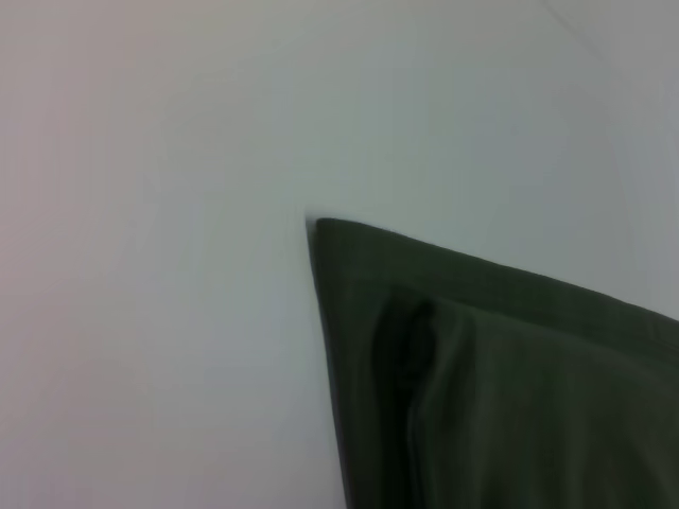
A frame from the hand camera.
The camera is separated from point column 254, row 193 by 19.9 cm.
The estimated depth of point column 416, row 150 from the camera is 26.7 cm.
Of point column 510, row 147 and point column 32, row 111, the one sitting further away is point column 510, row 147.
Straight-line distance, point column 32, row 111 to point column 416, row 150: 15.3 cm.
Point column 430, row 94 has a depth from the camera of 28.6 cm.
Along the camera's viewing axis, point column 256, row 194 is 20.0 cm out.
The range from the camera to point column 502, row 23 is 36.0 cm.
